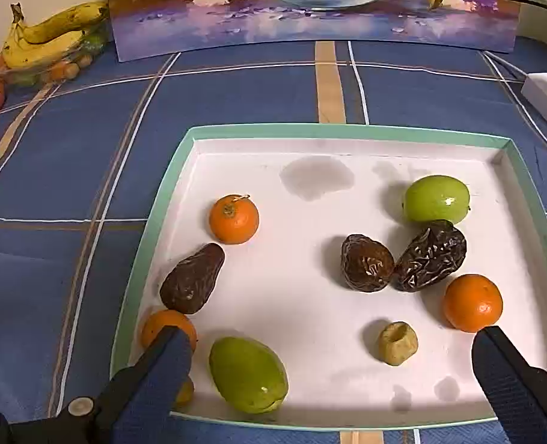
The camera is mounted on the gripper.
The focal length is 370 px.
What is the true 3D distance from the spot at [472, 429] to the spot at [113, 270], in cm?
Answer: 27.0 cm
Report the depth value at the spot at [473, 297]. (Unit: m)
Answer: 0.189 m
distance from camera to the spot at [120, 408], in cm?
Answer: 7.1 cm
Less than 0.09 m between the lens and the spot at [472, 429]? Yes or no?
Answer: No
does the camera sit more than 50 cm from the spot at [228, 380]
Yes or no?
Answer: No
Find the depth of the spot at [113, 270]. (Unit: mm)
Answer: 265 mm
